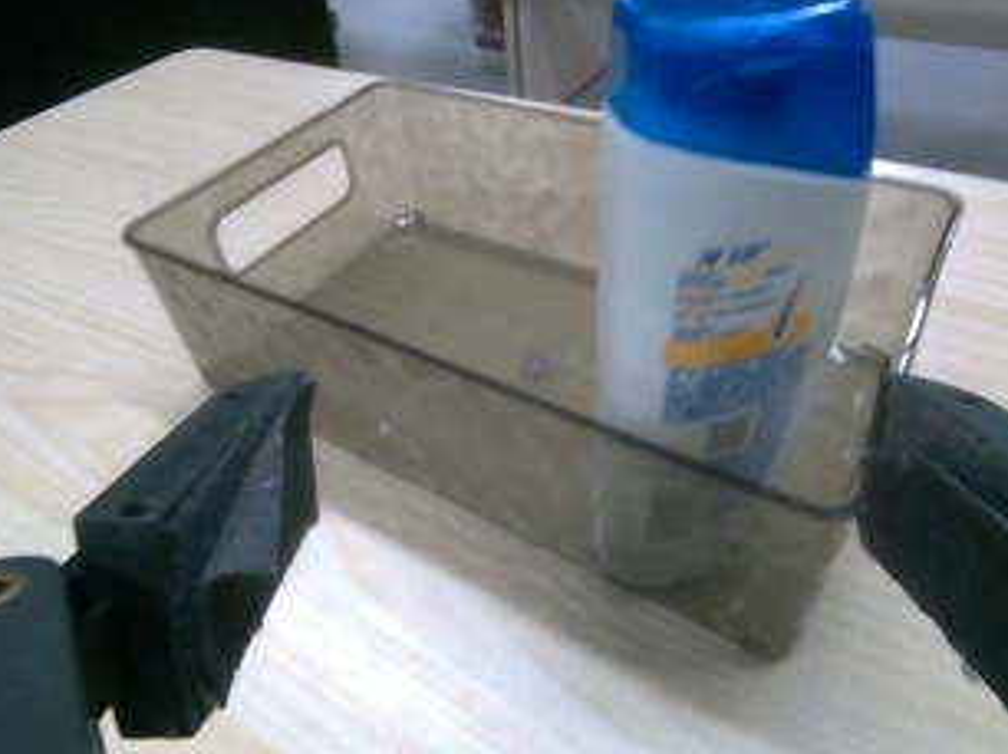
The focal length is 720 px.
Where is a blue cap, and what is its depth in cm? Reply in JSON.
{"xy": [739, 83], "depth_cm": 11.7}
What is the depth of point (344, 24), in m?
2.576
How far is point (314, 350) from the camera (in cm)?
23.1
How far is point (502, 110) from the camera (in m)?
0.329
